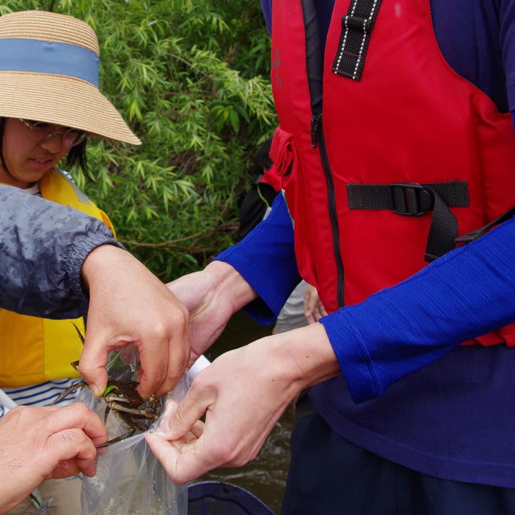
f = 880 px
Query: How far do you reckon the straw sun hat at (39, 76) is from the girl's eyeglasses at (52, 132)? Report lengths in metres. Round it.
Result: 0.1 meters
